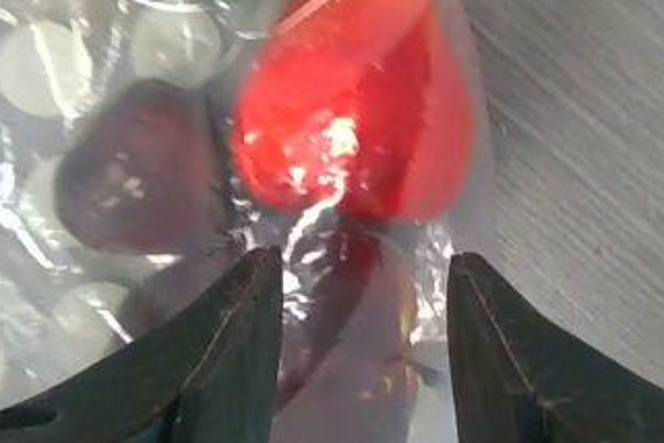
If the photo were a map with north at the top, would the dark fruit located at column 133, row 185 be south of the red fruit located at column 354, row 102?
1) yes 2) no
1
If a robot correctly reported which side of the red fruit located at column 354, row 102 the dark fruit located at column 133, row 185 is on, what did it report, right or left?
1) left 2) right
1
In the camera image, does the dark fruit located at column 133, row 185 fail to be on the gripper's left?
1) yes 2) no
2
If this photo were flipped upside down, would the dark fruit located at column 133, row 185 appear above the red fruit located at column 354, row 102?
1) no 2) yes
2
